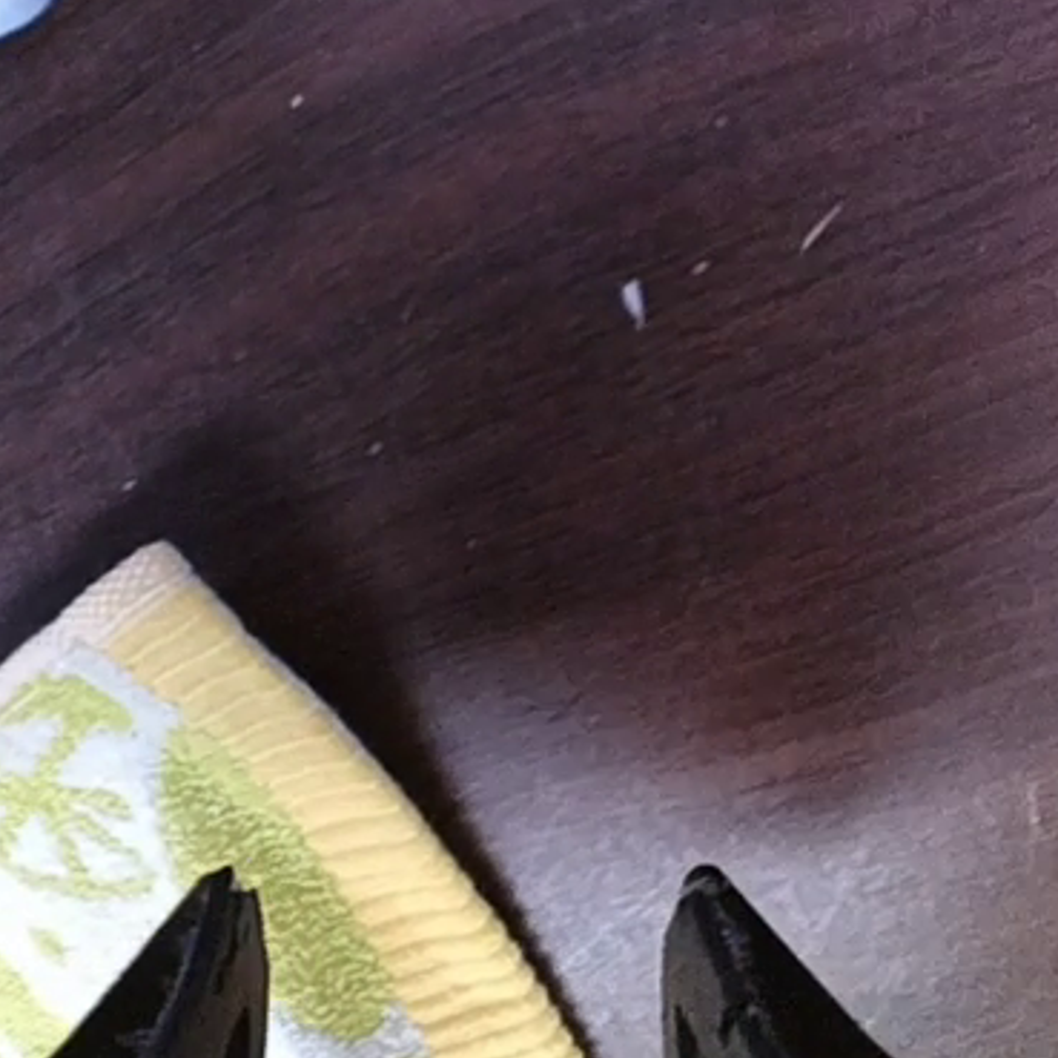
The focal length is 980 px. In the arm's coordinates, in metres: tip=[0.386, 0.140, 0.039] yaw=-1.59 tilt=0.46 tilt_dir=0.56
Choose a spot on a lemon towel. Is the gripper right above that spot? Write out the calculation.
Lemon towel: pixel (139, 755)
Going straight down, the gripper lands at: (515, 809)
Error right in the image ≈ -0.042 m
Error up in the image ≈ 0.011 m
Image right, in the arm's axes = (cos(yaw), sin(yaw)) = (cos(-1.59), sin(-1.59)) = (-0.019, -1.000)
Image up, in the arm's axes = (-sin(yaw), cos(yaw)) = (1.000, -0.019)
Move = error right · image right + error up · image up = -0.042 · (-0.019, -1.000) + 0.011 · (1.000, -0.019) = (0.012, 0.042) m
New position = tip + move = (0.386, 0.140) + (0.012, 0.042) = (0.398, 0.182) m
Length of the move = √(0.012² + 0.042²) = 0.044 m
Lined up (within 0.02 m)? 0.044 ≥ 0.02, so no
